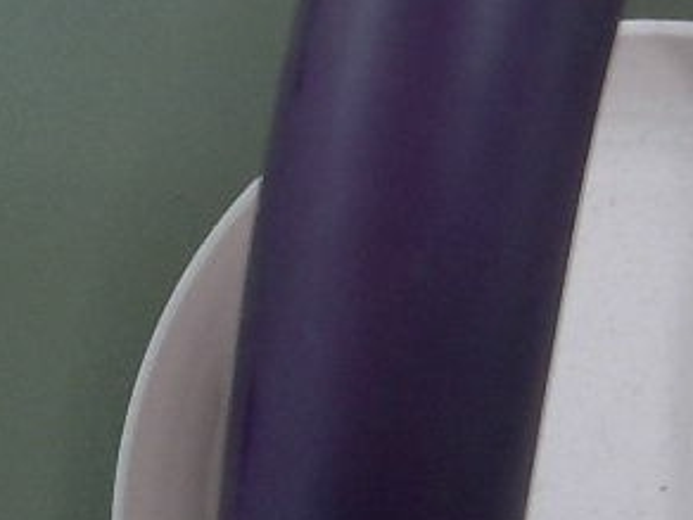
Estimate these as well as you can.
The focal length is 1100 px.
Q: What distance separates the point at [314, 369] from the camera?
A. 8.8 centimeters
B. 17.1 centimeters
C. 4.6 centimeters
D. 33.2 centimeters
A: A
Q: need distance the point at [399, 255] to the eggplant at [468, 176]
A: 0.8 centimeters
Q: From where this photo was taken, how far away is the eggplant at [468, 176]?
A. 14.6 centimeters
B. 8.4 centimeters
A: B
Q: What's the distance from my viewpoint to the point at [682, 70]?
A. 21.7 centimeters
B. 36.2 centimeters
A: A
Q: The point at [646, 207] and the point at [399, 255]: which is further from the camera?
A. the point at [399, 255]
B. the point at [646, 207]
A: B
